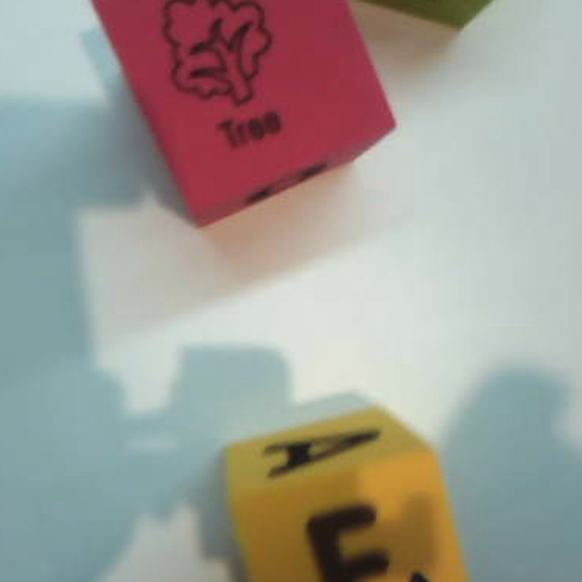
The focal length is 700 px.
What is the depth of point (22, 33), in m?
0.20
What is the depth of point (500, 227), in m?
0.21
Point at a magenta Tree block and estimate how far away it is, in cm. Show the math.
Pixel: (240, 75)
Endpoints: (141, 114), (354, 20)
Size in the image = sqrt((354 - 141)^2 + (114 - 20)^2) = 233 px
Physical size ≈ 5.0 cm
Depth = focal length * physical size / size in the image = 700 * 5.0 / 233 = 15.0 cm
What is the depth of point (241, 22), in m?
0.15
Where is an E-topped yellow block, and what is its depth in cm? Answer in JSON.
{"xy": [350, 556], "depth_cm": 16.6}
